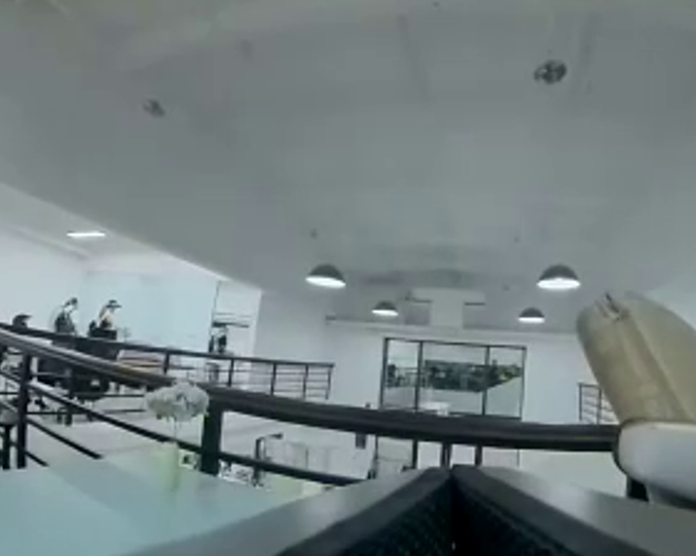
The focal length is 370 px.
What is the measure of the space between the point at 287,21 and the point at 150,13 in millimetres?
1158

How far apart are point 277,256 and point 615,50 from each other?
16.937ft

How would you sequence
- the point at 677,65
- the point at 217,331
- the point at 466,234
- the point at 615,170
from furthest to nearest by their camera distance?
the point at 217,331, the point at 466,234, the point at 615,170, the point at 677,65

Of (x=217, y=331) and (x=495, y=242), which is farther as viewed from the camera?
(x=217, y=331)

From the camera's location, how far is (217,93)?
351.0cm

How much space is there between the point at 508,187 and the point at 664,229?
2.065 metres

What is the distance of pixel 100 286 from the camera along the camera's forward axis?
7333mm

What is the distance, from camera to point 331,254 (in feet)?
22.419

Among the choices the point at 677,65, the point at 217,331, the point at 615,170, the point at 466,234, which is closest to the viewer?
the point at 677,65

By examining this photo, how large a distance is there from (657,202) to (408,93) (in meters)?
3.217

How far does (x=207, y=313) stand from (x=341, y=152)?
384.2cm

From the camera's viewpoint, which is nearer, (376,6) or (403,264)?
(376,6)

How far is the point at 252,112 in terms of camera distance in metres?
3.727

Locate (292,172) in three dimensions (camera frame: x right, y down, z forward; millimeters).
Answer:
(-718, -1304, 4663)

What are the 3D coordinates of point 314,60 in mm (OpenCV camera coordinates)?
(-345, -1827, 2970)

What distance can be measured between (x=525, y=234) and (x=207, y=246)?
171.11 inches

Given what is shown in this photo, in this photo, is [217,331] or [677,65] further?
[217,331]

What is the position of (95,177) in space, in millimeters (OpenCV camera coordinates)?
(-2551, -972, 3531)

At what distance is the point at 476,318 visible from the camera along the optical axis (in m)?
7.287

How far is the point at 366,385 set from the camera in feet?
26.314

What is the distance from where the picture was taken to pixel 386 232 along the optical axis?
225.27 inches

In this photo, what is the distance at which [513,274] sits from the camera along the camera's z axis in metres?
6.159

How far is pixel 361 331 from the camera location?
328.67 inches
